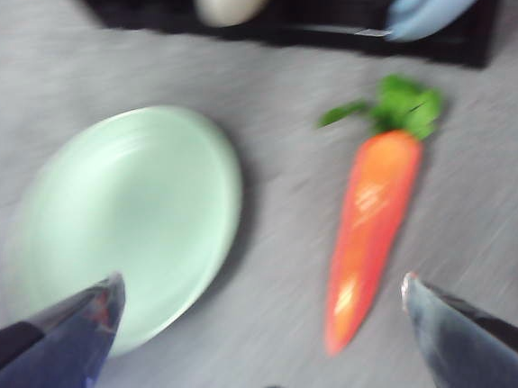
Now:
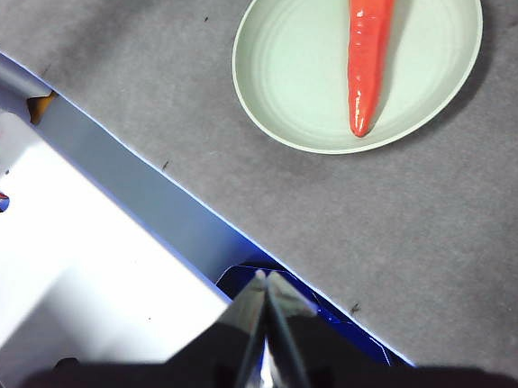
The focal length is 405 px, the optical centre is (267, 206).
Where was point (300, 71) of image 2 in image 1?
[93, 249]
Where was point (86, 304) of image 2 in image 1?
out of view
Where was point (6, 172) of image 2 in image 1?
out of view
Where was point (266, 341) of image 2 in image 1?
on the gripper
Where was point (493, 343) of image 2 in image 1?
out of view
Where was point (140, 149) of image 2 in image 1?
out of view
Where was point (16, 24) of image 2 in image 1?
out of view
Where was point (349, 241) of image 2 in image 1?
out of view
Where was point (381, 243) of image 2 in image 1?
out of view
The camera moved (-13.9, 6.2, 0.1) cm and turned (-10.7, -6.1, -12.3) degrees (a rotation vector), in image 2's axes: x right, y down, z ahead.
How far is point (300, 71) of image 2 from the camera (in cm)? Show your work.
Match in image 1: (93, 249)
Lens distortion: small
With the camera's turn undone = (93, 249) rotated by (10.7, 6.1, 12.3) degrees = (144, 141)
Shift in x = 144 - 300 = -156 px
Pixels from centre = 144 - 267 = -123 px
Depth = (focal length × move right - pixels from centre × move ahead) / shift = (405 × (-13.9) - (-123) × 0.1) / (-156) = (-5629.5 - (-12.3)) / (-156) = -5617.2 / (-156) = 36.0 cm
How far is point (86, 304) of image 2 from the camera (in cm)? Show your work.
Match in image 1: out of view, so can't triangulate
Depth by eye ≈ 38.8 cm
